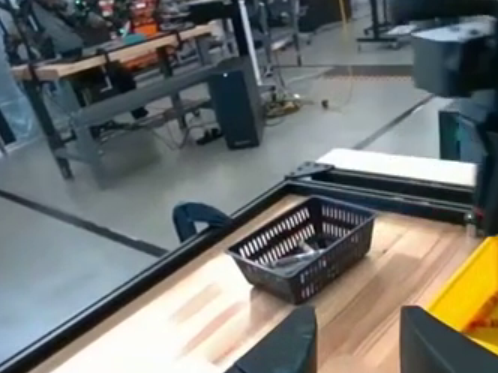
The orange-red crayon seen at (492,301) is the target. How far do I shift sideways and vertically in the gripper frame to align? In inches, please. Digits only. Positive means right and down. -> (6.3, 6.3)
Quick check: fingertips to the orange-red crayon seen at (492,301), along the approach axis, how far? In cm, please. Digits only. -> 33.5
